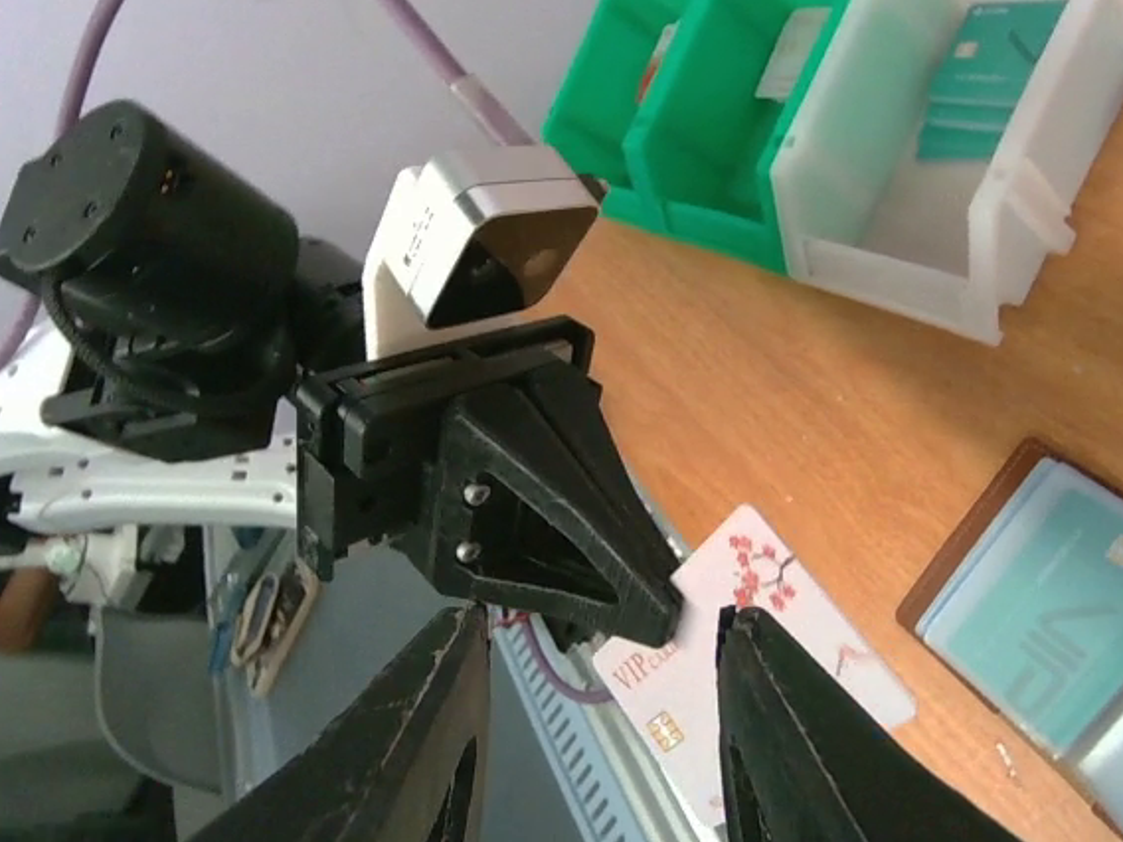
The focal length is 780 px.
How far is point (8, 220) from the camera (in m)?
0.23
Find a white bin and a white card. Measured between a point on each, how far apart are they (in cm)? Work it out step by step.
White bin: at (934, 242), depth ≈ 39.8 cm
White card: at (746, 568), depth ≈ 17.6 cm
Offset in the image plane ≈ 17.8 cm
Depth offset = 39.8 − 17.6 = 22.2 cm
Distance = √(offset in the image plane² + depth offset²) = √(17.8² + 22.2²) = 28.5 cm
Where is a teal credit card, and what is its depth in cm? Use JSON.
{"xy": [1074, 584], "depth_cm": 30.0}
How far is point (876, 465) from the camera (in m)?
0.39
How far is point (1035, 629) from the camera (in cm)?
30.6
